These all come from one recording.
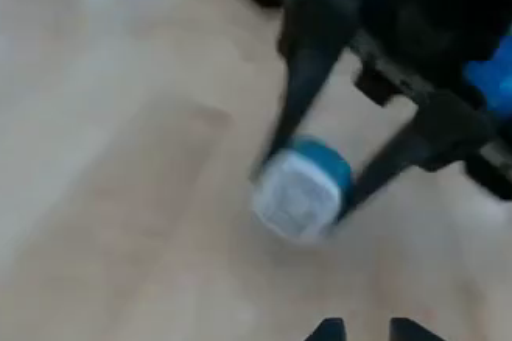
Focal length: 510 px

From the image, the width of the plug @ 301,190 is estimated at 3.3 cm.
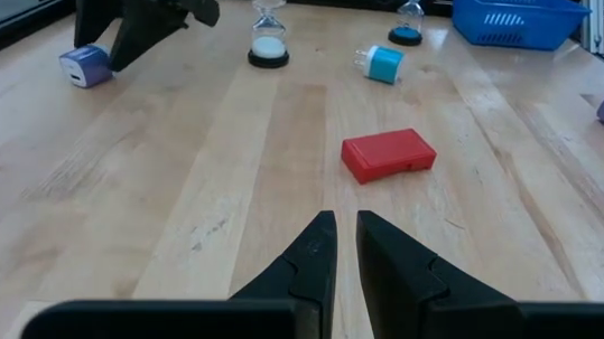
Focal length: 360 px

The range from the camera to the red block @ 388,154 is 25.9 cm.
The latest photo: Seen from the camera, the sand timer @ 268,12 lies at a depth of 37.6 cm.
